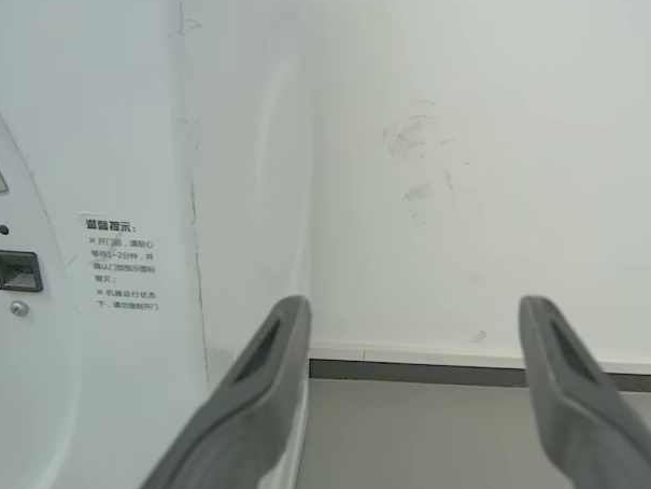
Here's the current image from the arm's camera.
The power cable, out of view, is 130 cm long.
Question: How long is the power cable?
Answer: 130 cm long.

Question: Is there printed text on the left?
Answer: Yes, there is dark printed text on the white surface at the left.

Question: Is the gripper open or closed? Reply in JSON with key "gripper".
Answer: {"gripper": "open"}

Question: From the camera's viewpoint, is the spot at pixel (x=572, y=386) closer in than the spot at pixel (x=203, y=199)?
Answer: Yes.

Question: distance between the spot at pixel (x=203, y=199) and the spot at pixel (x=368, y=290) in millimeters?
Answer: 696 mm.

Question: From the camera, how far is the white wall @ (x=528, y=115) in millimeters?
Answer: 808 mm.

Question: The spot at pixel (x=537, y=58) is how far from the camera in millimeters?
Answer: 777 mm.

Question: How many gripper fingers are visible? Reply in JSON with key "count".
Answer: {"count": 2}

